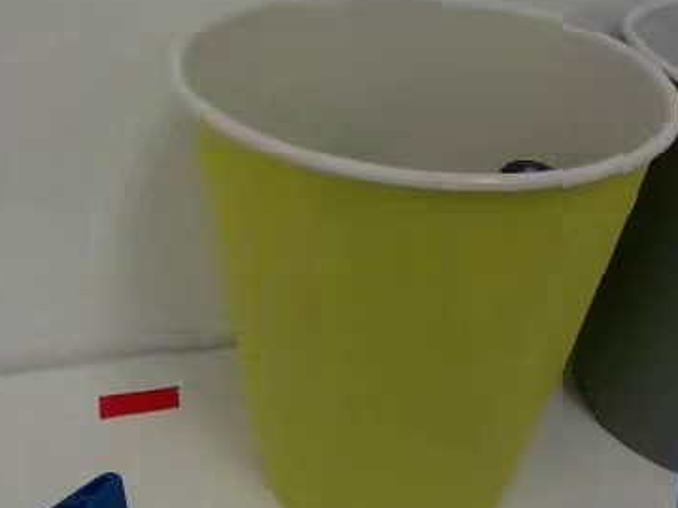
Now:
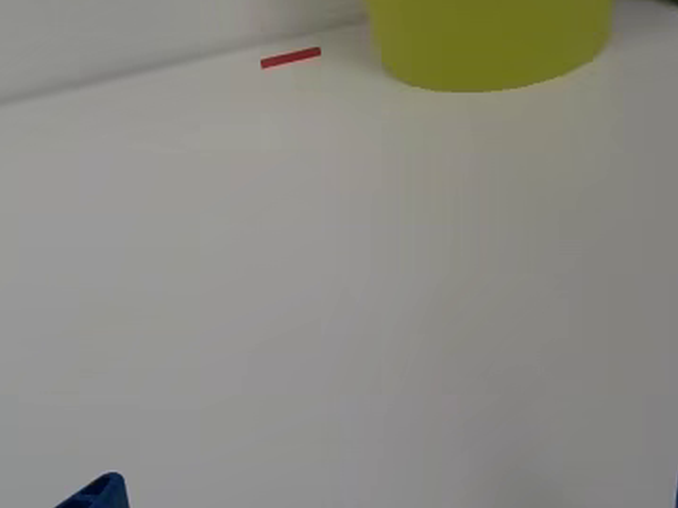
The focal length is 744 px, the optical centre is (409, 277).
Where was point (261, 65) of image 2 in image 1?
[101, 407]
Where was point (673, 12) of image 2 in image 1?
[583, 425]
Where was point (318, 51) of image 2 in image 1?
[175, 399]
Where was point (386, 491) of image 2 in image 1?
out of view
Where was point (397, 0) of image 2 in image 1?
[284, 443]
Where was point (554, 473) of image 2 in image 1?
out of view
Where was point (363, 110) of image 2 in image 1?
out of view
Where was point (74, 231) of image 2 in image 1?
out of view
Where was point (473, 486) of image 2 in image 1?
out of view
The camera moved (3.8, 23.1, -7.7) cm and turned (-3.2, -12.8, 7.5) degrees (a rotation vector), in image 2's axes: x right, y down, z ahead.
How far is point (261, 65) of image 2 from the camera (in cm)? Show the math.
Match in image 1: (101, 407)
Lens distortion: small
Corrected for the turn = (101, 407) rotated by (3.2, 12.8, -7.5) degrees = (299, 384)
Disparity in y = 384 - 65 = 319 px
Pixels from centre = 384 - 277 = 107 px
Depth = (focal length × move down - pixels from centre × move ahead) / disparity = (744 × 23.1 - 107 × (-7.7)) / 319 = (17186.4 - (-823.9)) / 319 = 18010.3 / 319 = 56.5 cm
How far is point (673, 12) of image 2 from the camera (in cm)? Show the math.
Match in image 1: (583, 425)
Lens distortion: small
Corrected for the turn = (583, 425) rotated by (3.2, 12.8, -7.5) degrees = (785, 356)
Disparity in y = 356 - 12 = 344 px
Pixels from centre = 356 - 277 = 79 px
Depth = (focal length × move down - pixels from centre × move ahead) / disparity = (744 × 23.1 - 79 × (-7.7)) / 344 = (17186.4 - (-608.3)) / 344 = 17794.7 / 344 = 51.7 cm
